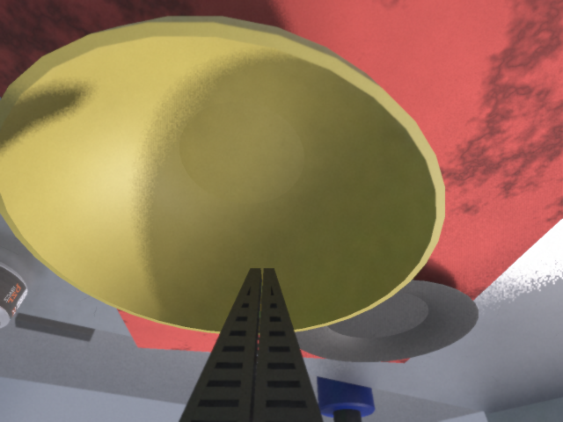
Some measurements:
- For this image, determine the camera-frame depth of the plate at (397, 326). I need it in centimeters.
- about 32.3 centimetres
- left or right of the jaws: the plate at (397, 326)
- right
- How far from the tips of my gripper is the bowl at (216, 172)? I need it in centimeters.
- about 7.7 centimetres
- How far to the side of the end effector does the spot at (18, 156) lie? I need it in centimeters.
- 8.5 centimetres to the left
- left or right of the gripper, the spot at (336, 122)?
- right
